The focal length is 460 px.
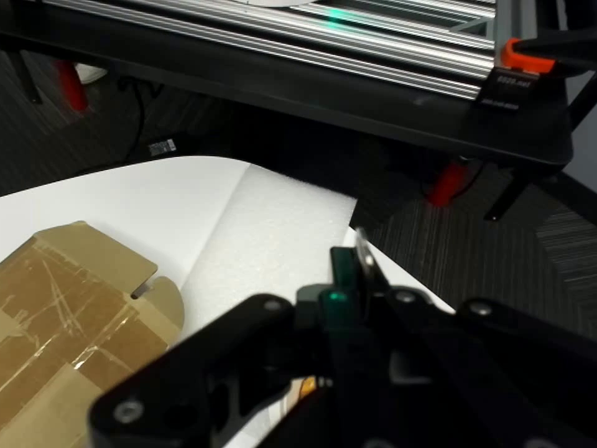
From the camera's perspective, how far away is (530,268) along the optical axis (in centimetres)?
138.7

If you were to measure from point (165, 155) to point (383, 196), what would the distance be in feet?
2.361

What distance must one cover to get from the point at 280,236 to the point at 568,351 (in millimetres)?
320

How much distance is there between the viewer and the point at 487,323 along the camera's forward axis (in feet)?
0.386

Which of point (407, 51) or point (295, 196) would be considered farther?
point (295, 196)

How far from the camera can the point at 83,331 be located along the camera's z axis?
29.5 centimetres

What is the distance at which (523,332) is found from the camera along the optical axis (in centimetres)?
11.5

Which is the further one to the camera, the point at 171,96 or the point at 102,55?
the point at 171,96

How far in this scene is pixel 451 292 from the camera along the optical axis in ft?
4.312

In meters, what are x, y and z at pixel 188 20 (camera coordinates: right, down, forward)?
(-0.104, -0.192, 0.425)

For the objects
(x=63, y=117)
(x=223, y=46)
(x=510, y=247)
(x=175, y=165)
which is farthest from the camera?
(x=63, y=117)

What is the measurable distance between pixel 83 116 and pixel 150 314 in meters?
1.469

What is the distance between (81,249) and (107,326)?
0.264 feet

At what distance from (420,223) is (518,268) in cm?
30.0

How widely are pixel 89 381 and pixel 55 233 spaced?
13.5cm

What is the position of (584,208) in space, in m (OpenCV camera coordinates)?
(0.886, -0.047, 1.497)

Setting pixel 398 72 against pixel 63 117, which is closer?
pixel 398 72

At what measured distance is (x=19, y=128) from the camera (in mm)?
1495

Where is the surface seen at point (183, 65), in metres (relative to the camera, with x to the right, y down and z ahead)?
(-0.107, -0.147, 0.416)

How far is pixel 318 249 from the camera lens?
41.7cm

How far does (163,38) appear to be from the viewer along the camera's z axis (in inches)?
17.09

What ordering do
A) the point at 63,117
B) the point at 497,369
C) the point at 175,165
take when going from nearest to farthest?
the point at 497,369 → the point at 175,165 → the point at 63,117

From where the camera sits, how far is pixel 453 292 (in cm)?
131.5
